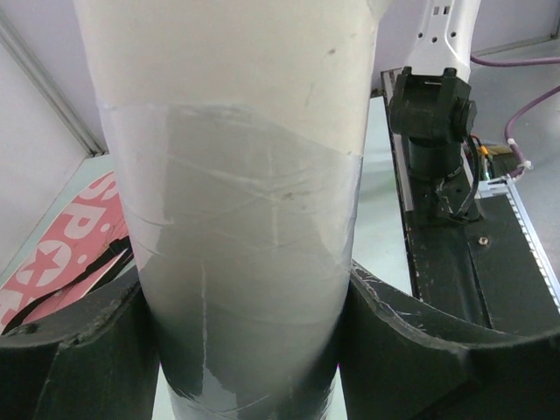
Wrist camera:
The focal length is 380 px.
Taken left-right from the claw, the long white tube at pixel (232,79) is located 2 millimeters to the left.
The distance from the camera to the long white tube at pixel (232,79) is 61 millimeters.
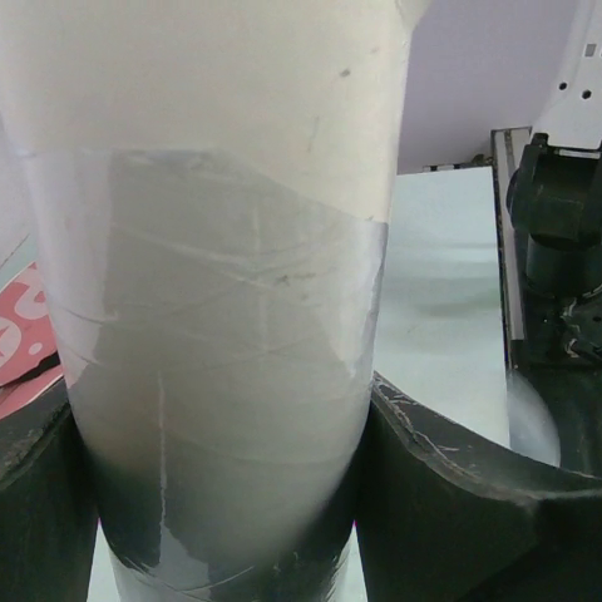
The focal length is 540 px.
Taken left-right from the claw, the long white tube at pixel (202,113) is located 2 millimeters to the left.
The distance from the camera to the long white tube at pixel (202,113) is 59 millimeters.
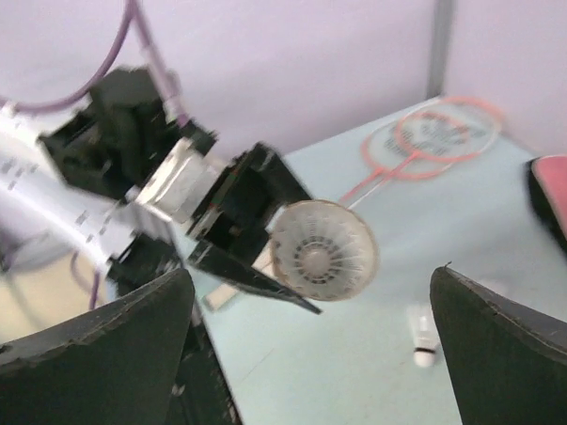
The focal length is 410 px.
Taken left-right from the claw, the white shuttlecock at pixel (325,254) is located 11 millimeters to the right.
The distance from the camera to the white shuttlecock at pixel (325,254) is 272 millimeters.
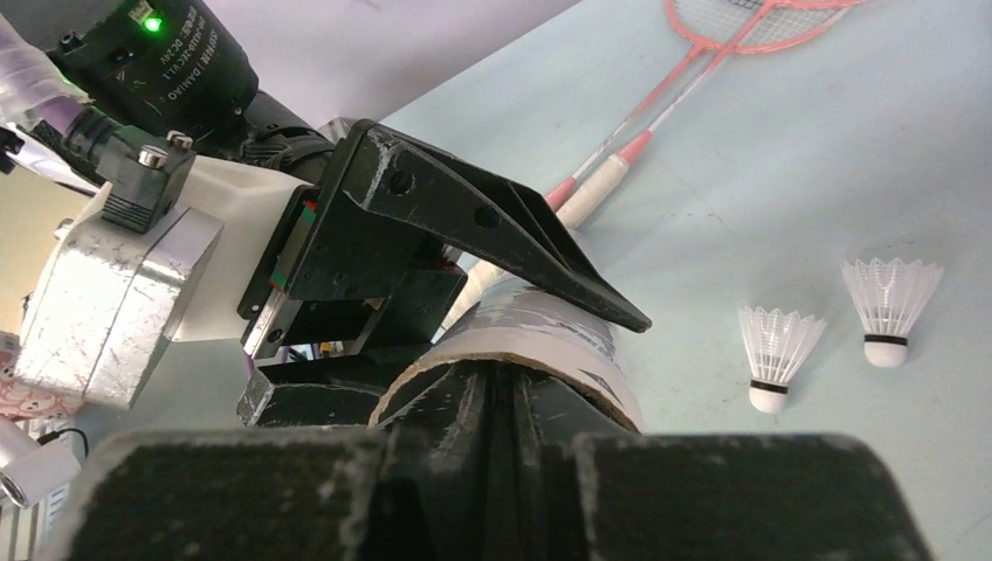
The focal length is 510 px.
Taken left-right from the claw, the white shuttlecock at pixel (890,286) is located 286 millimeters to the right.
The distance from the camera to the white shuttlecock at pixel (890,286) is 363 millimeters.
